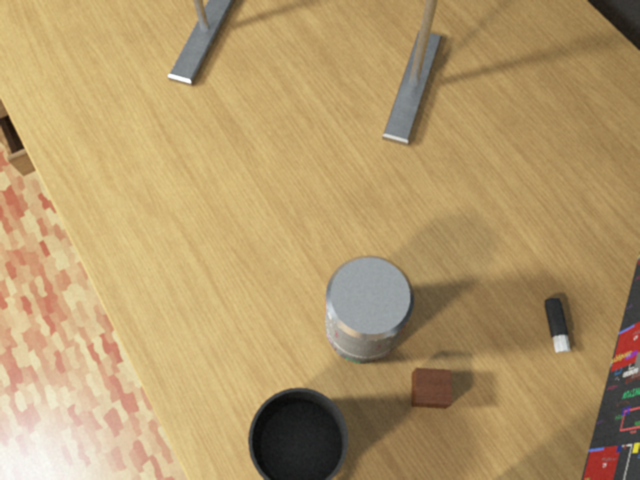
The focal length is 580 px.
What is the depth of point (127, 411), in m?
1.220
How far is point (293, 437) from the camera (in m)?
0.542
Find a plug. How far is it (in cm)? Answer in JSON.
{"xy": [557, 324], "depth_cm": 57.2}
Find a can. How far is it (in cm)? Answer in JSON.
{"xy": [367, 308], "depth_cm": 48.0}
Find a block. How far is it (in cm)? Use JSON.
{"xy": [431, 388], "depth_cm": 53.3}
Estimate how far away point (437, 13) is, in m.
0.741
